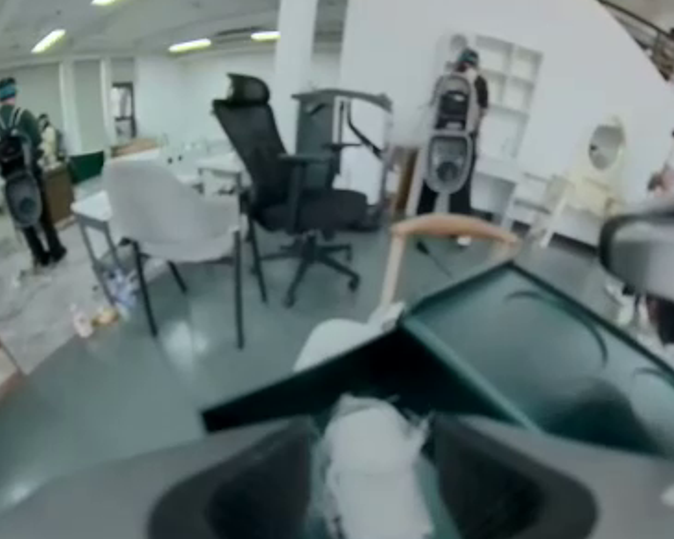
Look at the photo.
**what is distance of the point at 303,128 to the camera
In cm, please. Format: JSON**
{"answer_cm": 191.1}

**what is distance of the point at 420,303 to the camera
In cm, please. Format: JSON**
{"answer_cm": 16.4}

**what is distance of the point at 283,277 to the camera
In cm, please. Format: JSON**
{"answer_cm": 162.3}

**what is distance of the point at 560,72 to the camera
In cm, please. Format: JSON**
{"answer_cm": 189.4}

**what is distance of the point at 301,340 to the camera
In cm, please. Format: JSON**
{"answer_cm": 122.7}

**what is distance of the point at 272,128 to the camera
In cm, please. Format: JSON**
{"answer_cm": 148.5}

